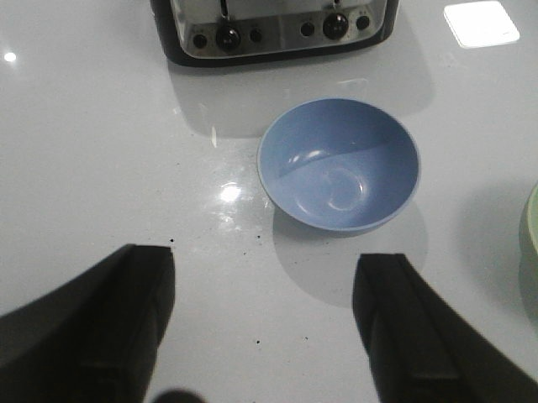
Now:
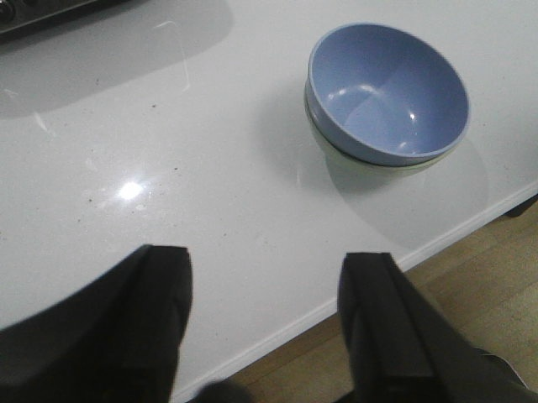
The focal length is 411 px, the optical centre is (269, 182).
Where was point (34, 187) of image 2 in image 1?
[212, 207]
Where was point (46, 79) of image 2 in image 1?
[244, 107]
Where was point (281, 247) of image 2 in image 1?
hidden
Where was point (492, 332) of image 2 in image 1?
out of view
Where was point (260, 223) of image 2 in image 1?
hidden
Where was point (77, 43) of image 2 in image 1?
[278, 79]
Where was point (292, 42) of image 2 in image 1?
[496, 131]
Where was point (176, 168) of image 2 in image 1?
hidden
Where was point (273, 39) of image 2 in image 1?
[474, 122]
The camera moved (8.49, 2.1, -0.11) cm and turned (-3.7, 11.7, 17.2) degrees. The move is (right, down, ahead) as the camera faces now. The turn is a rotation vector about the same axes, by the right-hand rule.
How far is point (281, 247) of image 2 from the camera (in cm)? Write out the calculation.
In image 1: hidden, so can't triangulate
Depth ≈ 34.3 cm
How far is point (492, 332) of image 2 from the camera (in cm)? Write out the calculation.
In image 1: out of view, so can't triangulate
Depth ≈ 101.3 cm
